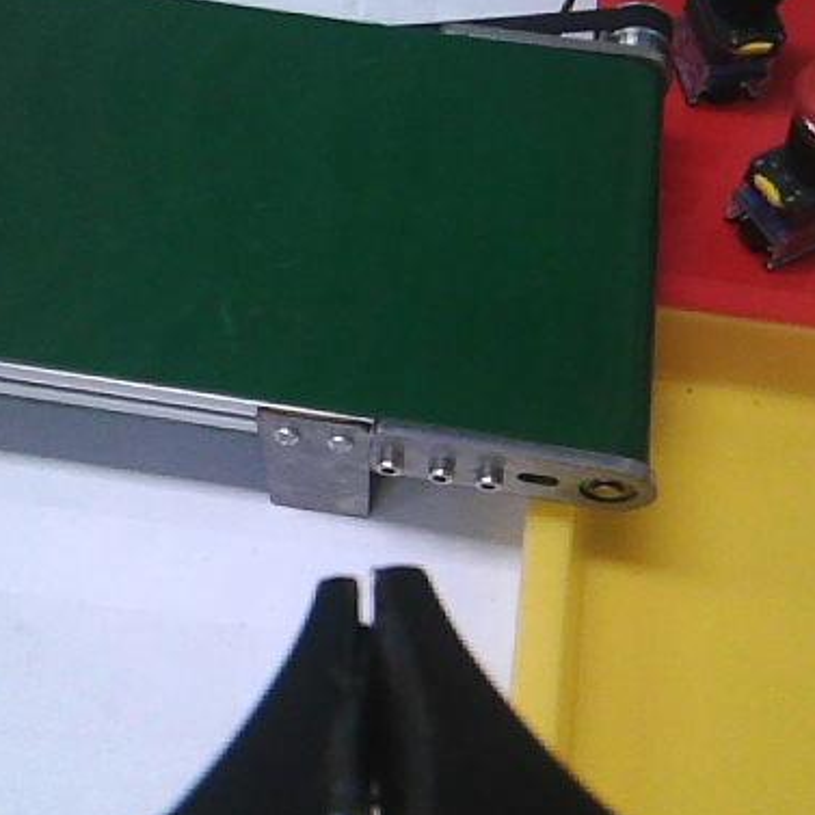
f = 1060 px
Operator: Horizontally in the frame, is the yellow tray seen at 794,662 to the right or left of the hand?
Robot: right
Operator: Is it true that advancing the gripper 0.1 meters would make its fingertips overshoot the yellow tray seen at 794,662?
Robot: no
